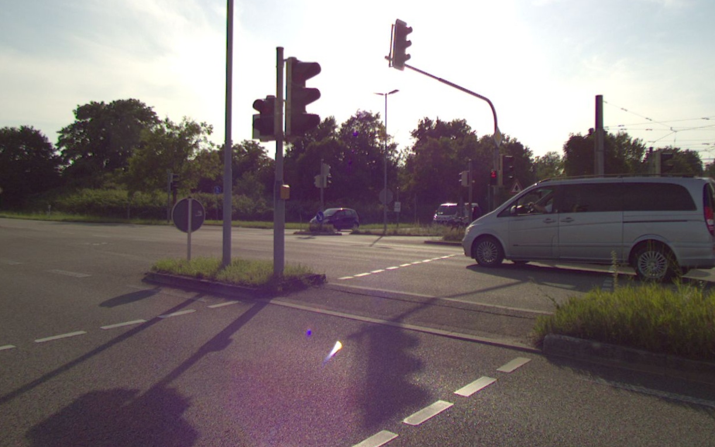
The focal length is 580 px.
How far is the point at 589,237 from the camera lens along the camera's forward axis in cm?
1130

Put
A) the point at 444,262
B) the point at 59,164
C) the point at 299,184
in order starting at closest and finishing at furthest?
the point at 444,262 → the point at 299,184 → the point at 59,164

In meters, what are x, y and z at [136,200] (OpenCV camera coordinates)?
(-22.60, -2.24, 58.66)

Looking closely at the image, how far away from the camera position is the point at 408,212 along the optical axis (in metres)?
65.0

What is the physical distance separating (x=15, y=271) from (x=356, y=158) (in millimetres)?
60867

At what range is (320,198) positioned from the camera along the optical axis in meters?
67.4

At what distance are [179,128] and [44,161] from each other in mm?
33575

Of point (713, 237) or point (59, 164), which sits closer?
point (713, 237)

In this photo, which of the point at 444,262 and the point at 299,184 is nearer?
the point at 444,262

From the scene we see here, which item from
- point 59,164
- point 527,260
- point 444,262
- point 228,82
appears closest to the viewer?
point 228,82

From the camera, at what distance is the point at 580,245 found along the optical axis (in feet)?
37.4

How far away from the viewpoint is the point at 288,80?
323 inches

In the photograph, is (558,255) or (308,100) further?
(558,255)

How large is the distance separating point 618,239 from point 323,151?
192ft

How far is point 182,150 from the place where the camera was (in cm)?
4753

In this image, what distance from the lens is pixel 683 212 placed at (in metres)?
10.3

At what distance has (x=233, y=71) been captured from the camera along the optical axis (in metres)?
9.41

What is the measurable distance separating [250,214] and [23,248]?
43.0m

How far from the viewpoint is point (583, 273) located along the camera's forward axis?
12.0 metres

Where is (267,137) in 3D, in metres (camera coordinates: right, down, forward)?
(-1.37, -1.27, 8.69)

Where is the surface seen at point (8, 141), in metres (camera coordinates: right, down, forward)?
(-44.45, -10.10, 72.28)

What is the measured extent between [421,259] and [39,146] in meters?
73.7

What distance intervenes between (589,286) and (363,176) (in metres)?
58.3
